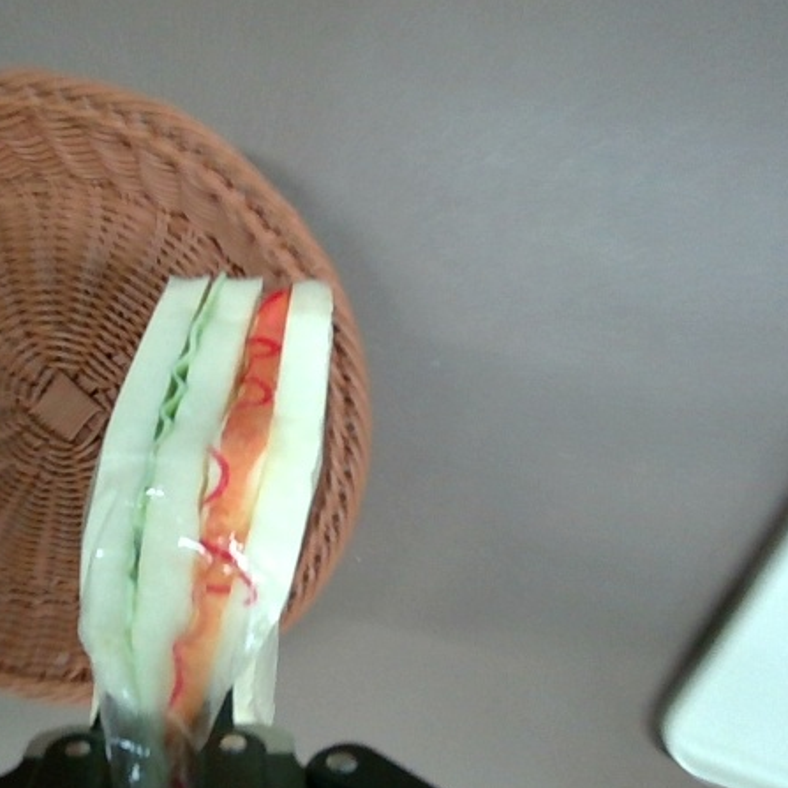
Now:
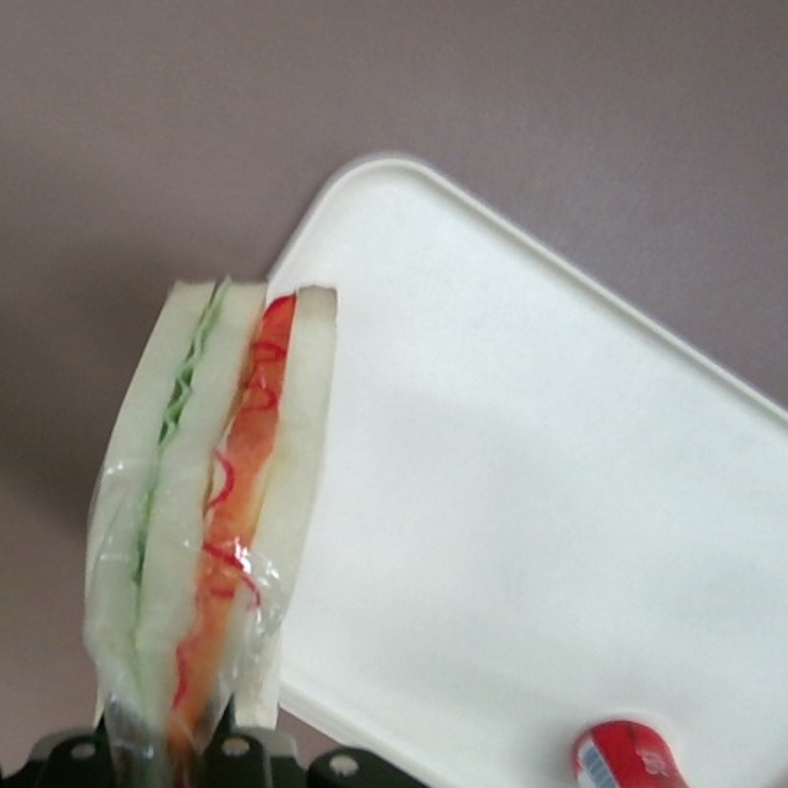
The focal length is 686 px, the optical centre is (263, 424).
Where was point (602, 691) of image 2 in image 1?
out of view
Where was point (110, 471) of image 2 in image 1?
moved
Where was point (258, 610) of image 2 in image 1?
moved
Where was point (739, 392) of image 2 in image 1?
out of view
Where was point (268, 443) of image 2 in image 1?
moved
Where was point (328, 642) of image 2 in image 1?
out of view
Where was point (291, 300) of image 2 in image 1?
moved
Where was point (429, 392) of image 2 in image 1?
out of view
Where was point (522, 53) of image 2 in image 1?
out of view
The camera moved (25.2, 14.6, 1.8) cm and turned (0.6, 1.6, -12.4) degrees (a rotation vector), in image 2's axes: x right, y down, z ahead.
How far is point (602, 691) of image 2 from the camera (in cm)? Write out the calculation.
In image 1: out of view, so can't triangulate
Depth by eye ≈ 35.9 cm
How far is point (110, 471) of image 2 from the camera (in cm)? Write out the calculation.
In image 1: it moved, so can't triangulate
Depth by eye ≈ 14.9 cm
